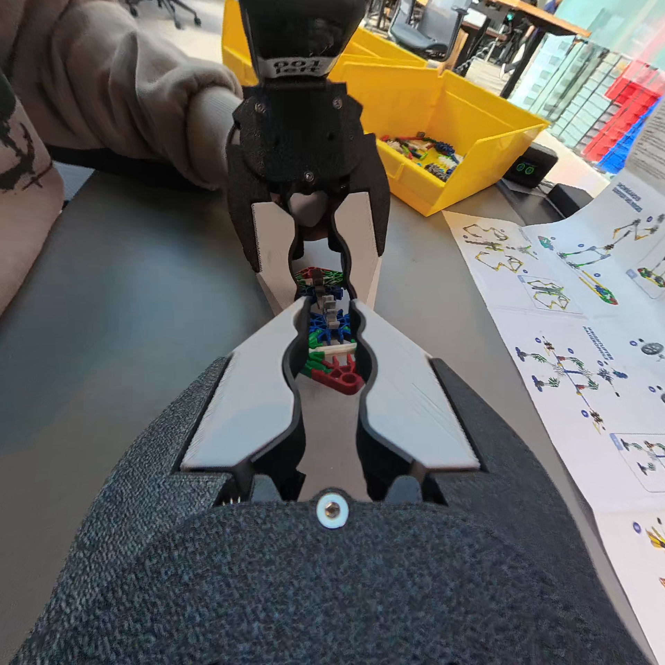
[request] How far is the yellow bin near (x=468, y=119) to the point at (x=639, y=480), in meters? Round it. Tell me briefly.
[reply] ~0.59m
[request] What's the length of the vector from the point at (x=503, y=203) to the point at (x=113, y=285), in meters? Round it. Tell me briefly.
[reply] Roughly 0.56m.
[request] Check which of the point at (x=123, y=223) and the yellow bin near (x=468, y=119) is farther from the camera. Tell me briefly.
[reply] The yellow bin near (x=468, y=119) is further away.
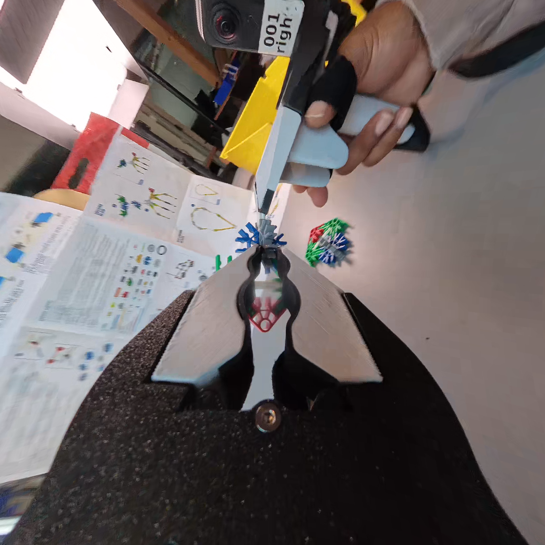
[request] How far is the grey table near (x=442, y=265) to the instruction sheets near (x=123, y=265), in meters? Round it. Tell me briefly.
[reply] ~0.45m
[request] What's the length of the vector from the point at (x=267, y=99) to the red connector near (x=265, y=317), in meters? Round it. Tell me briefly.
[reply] Roughly 0.62m.
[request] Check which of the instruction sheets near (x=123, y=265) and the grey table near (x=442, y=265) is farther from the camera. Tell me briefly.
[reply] The instruction sheets is further away.
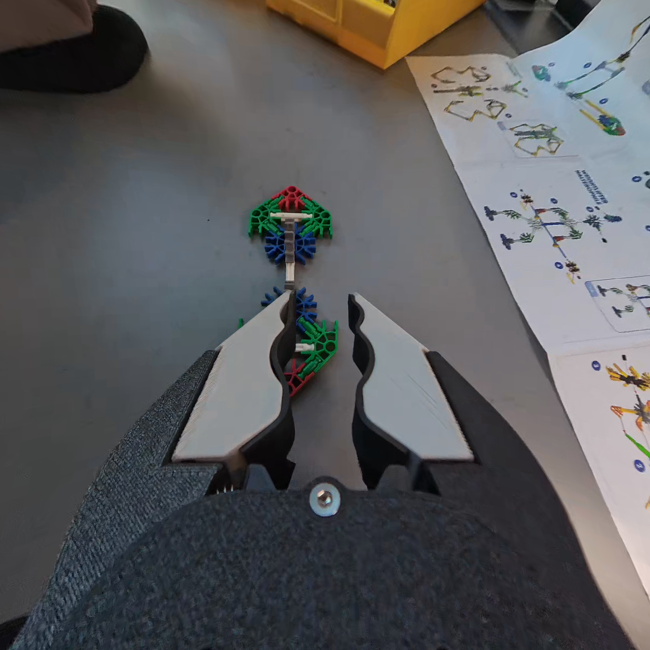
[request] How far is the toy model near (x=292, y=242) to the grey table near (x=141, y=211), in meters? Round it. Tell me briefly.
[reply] ~0.12m
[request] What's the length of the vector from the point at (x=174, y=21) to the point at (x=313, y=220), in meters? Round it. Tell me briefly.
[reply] Roughly 0.34m.
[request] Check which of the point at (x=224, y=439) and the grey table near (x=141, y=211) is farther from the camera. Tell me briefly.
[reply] The grey table near (x=141, y=211) is further away.
